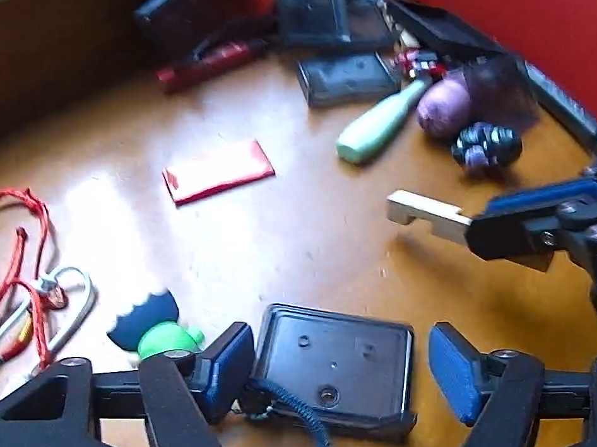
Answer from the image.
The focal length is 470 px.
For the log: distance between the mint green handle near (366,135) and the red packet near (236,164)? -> 72 mm
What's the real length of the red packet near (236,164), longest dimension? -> 56 mm
